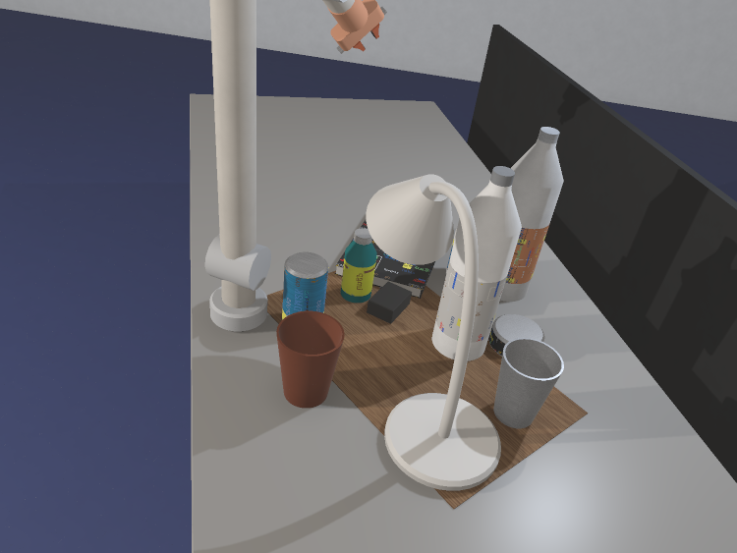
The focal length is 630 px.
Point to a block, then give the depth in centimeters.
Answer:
(389, 302), 104.6 centimeters

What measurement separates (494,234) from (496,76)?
3.665ft

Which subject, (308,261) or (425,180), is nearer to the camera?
(425,180)

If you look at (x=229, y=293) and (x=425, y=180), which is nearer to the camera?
(x=425, y=180)

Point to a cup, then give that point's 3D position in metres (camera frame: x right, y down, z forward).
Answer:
(309, 369), at (-0.077, 0.122, 0.823)

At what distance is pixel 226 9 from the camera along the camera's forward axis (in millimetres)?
713

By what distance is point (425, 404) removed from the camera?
88.7 centimetres

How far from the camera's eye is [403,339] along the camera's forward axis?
1020mm

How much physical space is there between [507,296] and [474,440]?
35.7cm

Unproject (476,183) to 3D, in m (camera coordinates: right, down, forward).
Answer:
(0.258, -0.224, 1.507)

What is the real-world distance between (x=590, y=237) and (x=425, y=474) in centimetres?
82.5

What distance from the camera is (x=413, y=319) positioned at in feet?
3.486

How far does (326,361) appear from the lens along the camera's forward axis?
2.702ft

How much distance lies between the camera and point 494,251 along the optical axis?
0.872 m

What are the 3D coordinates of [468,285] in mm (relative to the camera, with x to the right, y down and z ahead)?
(115, 10, 723)

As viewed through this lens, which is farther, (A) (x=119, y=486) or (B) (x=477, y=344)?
(A) (x=119, y=486)

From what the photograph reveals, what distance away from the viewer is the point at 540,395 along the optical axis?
844mm

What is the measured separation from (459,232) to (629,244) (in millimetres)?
559

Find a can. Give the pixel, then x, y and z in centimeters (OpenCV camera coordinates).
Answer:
(305, 283), at (-9.3, 1.0, 93.1)

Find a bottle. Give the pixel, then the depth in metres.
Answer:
(492,265), 0.886 metres

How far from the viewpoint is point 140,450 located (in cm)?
160.7
